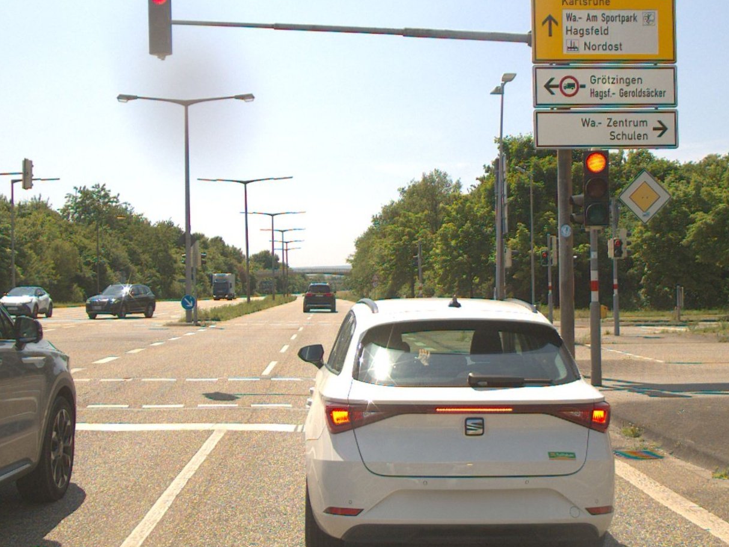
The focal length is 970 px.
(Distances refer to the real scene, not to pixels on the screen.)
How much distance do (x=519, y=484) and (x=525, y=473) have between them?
6 centimetres

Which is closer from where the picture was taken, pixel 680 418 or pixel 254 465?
pixel 254 465

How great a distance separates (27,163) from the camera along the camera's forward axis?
39.9m

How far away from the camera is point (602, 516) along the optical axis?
4750 millimetres

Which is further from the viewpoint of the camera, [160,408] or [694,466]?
[160,408]

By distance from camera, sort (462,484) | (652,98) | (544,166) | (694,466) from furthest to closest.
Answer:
1. (544,166)
2. (652,98)
3. (694,466)
4. (462,484)

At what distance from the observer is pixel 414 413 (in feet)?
15.7

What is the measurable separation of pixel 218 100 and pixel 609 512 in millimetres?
37377

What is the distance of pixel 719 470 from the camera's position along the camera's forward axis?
7.99 metres

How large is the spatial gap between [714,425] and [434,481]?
606 centimetres

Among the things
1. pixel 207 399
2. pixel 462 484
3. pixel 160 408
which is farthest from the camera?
pixel 207 399

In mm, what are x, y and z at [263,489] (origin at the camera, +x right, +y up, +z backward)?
(-778, -1587, -7467)

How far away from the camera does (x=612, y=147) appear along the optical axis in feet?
56.0

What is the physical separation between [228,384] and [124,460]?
6.71 metres

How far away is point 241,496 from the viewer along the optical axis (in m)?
7.31

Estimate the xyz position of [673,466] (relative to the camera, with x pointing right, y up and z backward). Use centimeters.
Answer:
(264, -157, -826)

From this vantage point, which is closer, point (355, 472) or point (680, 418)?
point (355, 472)

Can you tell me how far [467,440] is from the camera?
476 centimetres

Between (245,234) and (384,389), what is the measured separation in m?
65.8

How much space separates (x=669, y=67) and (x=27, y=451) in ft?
45.9

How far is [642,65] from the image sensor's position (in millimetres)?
17140

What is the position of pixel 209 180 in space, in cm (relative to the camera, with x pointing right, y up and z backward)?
(-1120, 638, -6991)

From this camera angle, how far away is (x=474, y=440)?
4.76 metres
